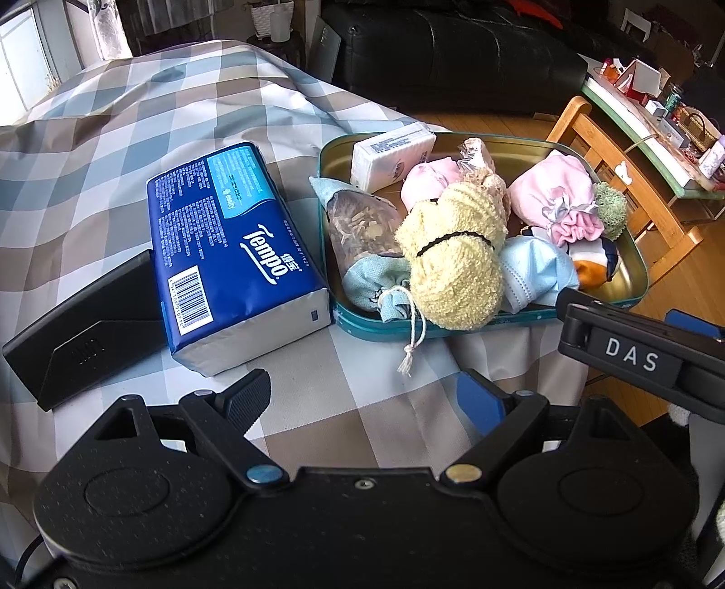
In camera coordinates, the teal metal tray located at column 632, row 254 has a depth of 25.9 centimetres.
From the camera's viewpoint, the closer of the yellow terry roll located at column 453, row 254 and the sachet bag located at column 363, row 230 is the yellow terry roll.
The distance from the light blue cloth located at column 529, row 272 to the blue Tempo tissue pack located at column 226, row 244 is 18.8 centimetres.
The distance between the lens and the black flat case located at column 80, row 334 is 17.2 centimetres.
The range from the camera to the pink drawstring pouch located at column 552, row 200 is 23.2 centimetres.
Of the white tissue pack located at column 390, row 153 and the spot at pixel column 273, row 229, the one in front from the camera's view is the spot at pixel column 273, row 229.
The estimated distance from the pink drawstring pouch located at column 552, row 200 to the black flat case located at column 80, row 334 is 36.7 centimetres.
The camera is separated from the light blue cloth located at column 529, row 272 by 19.6 centimetres.
